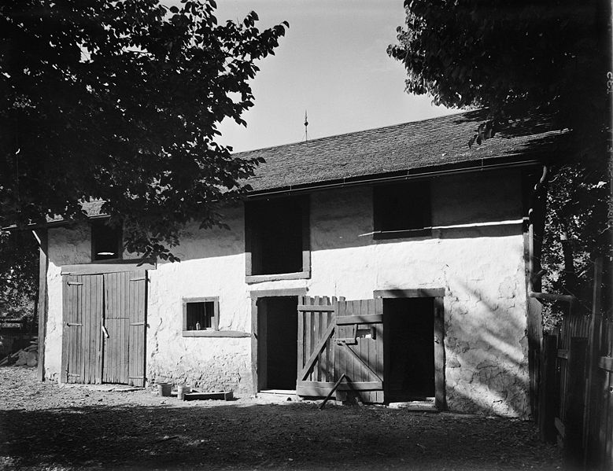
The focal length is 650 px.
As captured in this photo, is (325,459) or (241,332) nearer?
(325,459)

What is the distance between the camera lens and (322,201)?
12031 mm

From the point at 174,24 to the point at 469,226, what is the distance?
557cm

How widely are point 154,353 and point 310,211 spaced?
15.4ft

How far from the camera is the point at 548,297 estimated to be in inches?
347

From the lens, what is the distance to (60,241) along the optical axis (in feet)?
50.3

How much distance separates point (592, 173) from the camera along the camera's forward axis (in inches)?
340

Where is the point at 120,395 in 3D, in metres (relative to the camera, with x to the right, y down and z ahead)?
(-3.72, 3.20, 12.91)

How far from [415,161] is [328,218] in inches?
77.4

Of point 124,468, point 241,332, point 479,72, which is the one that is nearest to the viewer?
point 124,468

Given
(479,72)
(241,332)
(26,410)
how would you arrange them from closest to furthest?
(479,72)
(26,410)
(241,332)

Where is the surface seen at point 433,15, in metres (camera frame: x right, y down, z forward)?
(1.50, -2.61, 7.69)

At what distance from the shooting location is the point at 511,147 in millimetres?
10320

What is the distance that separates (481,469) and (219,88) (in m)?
5.44

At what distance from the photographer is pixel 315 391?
37.6 ft

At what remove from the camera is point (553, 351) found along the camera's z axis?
23.4 feet

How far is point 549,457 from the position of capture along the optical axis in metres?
6.84

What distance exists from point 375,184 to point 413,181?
64 centimetres

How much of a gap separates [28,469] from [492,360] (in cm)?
677

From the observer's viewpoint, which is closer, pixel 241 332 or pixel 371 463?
pixel 371 463

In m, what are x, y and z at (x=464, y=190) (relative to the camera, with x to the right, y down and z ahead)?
(2.62, -0.74, 10.72)

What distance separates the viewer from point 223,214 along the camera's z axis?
13195mm

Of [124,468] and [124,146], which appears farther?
[124,146]
